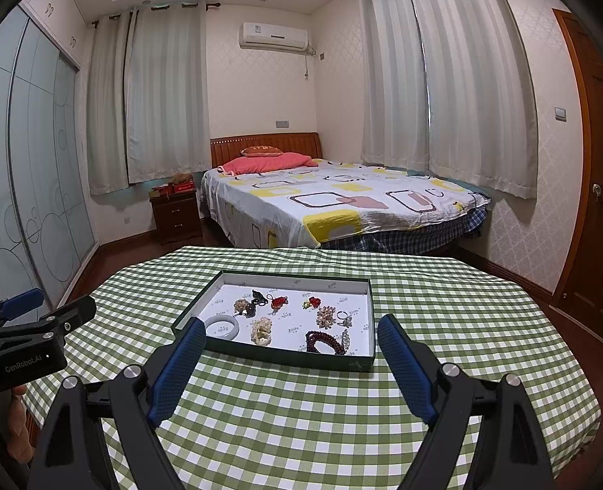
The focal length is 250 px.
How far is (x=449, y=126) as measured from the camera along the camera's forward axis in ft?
4.62

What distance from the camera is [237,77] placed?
2278mm

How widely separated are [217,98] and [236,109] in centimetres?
26.2

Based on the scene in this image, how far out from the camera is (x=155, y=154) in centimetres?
206.8

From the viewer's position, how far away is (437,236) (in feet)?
3.69

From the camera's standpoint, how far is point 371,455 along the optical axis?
19.4 cm

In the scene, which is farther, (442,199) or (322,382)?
(442,199)

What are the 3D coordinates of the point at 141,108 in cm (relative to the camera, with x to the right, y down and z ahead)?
(-155.7, -137.4, 178.8)

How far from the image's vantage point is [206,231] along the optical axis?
239.3 centimetres

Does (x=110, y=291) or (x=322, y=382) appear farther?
(x=110, y=291)

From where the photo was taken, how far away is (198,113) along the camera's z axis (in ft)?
6.97

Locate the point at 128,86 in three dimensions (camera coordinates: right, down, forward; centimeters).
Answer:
(-165.3, -158.2, 160.0)

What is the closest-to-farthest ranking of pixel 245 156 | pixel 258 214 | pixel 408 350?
1. pixel 408 350
2. pixel 258 214
3. pixel 245 156

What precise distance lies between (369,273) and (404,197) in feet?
2.42

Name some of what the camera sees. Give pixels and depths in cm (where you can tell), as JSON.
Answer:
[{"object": "wooden door", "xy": [596, 180]}, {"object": "shallow dark green box tray", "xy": [273, 359], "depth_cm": 33.3}, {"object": "dark red bead bracelet", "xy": [325, 338]}, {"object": "ring", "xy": [344, 319]}, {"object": "pale jade bangle", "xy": [221, 327]}]

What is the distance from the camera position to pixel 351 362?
0.31 meters

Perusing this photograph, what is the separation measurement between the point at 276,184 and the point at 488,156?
1420 millimetres

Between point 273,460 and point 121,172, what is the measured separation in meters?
2.62
